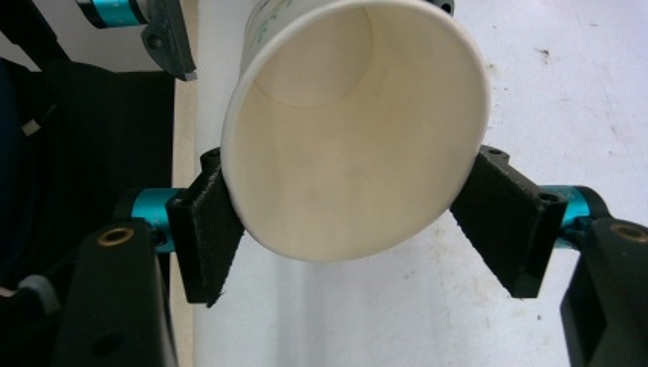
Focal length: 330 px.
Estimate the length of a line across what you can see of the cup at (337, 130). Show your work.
True size ≈ 6.9 cm
Edge pixels: (223, 130), (485, 130)
Size in the image = 485 - 223 = 262 px
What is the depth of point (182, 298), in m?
0.181
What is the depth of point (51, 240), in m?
0.267
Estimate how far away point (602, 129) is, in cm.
24.0
